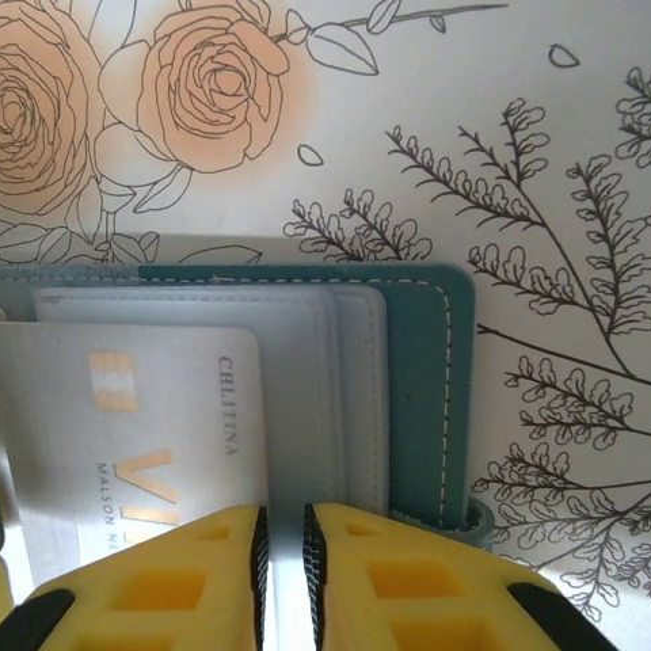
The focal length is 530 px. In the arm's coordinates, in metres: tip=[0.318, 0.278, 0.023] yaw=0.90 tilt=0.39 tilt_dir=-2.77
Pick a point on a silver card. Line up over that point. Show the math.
Silver card: pixel (145, 408)
Going straight down, the gripper lands at: (291, 524)
Offset right in the image ≈ -0.025 m
Offset up in the image ≈ 0.021 m
Image right, in the arm's axes = (cos(yaw), sin(yaw)) = (cos(0.90), sin(0.90)) = (0.622, 0.783)
Image up, in the arm's axes = (-sin(yaw), cos(yaw)) = (-0.783, 0.622)
Move = offset right * image right + offset up * image up = -0.025 * (0.622, 0.783) + 0.021 * (-0.783, 0.622) = (-0.032, -0.007) m
Goal = tip + move = (0.318, 0.278) + (-0.032, -0.007) = (0.286, 0.271) m
Distance to move = sqrt((-0.032)^2 + (-0.007)^2) = 0.033 m
Lined up already (within 0.02 m)? 0.033 >= 0.02, so no
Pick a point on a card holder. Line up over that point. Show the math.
Card holder: pixel (415, 366)
Going straight down, the gripper lands at: (291, 524)
Offset right in the image ≈ 0.021 m
Offset up in the image ≈ 0.030 m
Image right, in the arm's axes = (cos(yaw), sin(yaw)) = (cos(0.90), sin(0.90)) = (0.622, 0.783)
Image up, in the arm's axes = (-sin(yaw), cos(yaw)) = (-0.783, 0.622)
Move = offset right * image right + offset up * image up = 0.021 * (0.622, 0.783) + 0.030 * (-0.783, 0.622) = (-0.010, 0.035) m
Goal = tip + move = (0.318, 0.278) + (-0.010, 0.035) = (0.308, 0.313) m
Distance to move = sqrt((-0.010)^2 + 0.035^2) = 0.036 m
Lined up already (within 0.02 m)? 0.036 >= 0.02, so no
